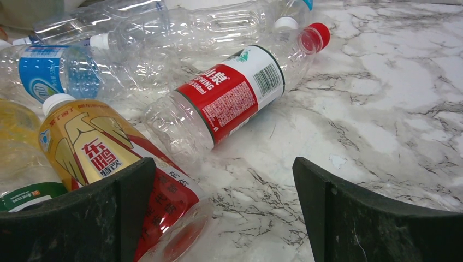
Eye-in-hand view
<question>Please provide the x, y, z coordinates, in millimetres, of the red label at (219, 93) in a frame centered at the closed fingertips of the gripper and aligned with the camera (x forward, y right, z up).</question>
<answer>(47, -5, 51)</answer>
